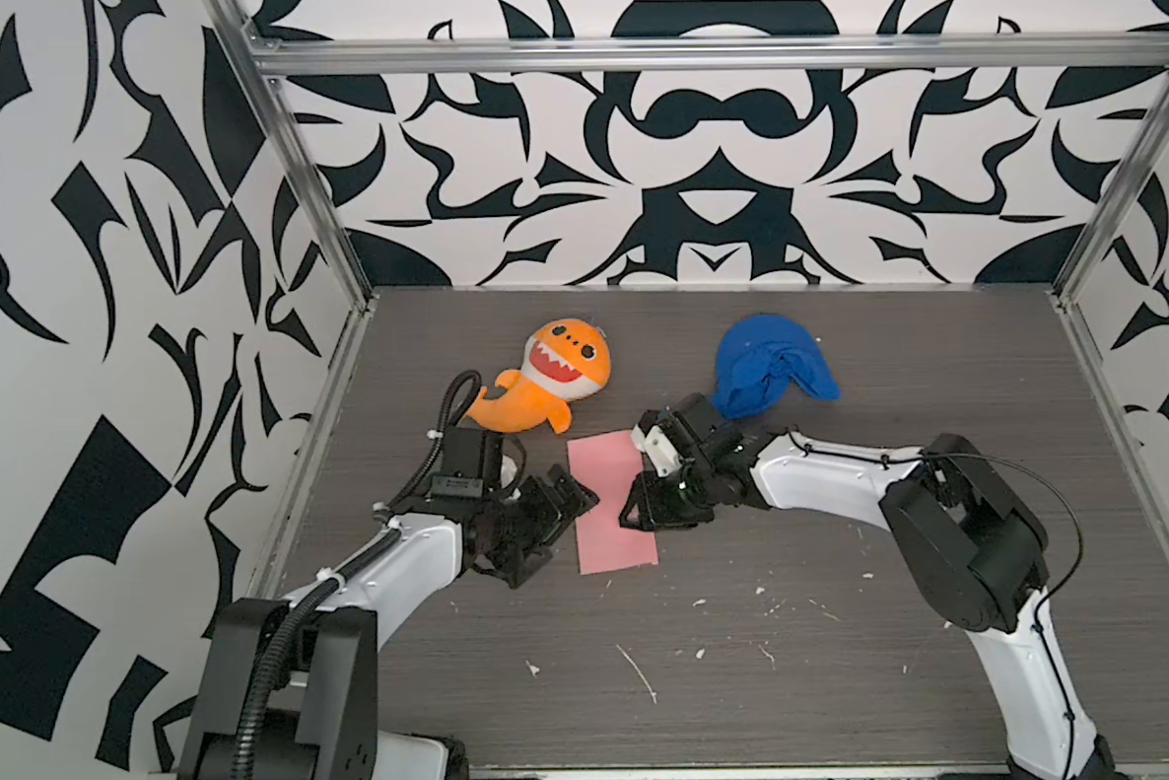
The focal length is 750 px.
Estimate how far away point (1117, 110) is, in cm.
103.7
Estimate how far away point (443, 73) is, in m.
0.99
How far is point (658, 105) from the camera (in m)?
1.04
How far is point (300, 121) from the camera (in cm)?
104.3
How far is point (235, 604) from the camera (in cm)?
46.6
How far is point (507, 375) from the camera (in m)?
1.07
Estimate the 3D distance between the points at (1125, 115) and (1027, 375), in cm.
38.6
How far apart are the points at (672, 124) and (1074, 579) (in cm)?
77.6
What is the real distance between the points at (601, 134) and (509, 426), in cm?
43.5
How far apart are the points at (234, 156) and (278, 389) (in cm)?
31.1
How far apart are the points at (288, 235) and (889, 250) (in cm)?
92.7
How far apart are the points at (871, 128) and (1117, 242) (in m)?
0.45
